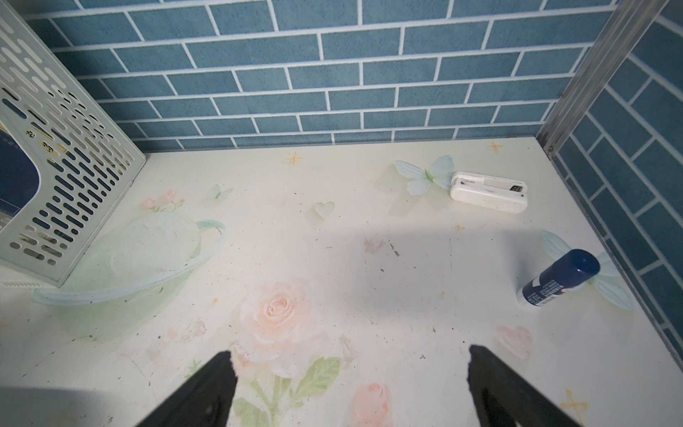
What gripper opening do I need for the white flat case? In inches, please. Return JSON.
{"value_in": 1.8}
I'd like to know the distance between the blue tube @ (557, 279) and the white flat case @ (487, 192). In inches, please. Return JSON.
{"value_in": 6.0}
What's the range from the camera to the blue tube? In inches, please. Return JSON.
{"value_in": 9.4}
